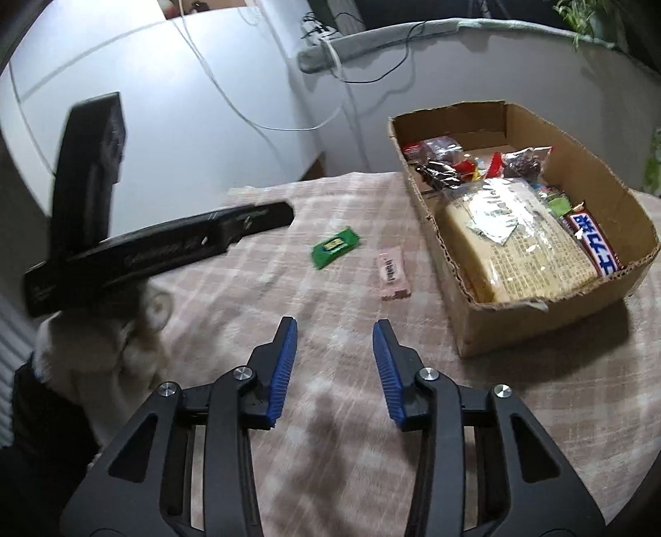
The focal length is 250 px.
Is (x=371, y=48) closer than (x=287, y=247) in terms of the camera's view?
No

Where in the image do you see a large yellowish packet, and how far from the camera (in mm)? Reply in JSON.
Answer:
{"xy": [520, 248], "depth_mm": 119}

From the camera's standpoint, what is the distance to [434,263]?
17.9cm

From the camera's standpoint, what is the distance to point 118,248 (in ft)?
0.24

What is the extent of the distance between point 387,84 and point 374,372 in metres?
0.65

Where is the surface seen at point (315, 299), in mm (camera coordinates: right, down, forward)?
(-14, 31, 202)

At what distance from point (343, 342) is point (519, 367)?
0.12 metres

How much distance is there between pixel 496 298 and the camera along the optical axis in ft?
0.36

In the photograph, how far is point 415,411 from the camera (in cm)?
6.7

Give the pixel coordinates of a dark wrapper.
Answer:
[595, 243]

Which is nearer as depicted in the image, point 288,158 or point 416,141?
point 416,141

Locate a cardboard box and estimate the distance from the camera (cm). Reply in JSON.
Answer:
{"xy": [537, 326], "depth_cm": 9.4}

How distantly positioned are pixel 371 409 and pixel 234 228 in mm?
128

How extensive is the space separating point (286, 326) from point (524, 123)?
32.3cm

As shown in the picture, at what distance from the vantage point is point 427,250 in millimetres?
195

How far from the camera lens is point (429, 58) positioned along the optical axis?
0.42m

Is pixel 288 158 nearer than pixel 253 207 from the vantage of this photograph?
No

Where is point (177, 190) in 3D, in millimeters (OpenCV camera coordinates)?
(-257, -116, 355)

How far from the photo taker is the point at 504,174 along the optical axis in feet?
0.56

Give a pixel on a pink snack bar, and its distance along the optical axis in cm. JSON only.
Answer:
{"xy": [392, 272], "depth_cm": 18.8}

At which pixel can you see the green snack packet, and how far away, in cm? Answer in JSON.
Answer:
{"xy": [334, 247], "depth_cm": 22.7}

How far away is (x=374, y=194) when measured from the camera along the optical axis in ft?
0.88
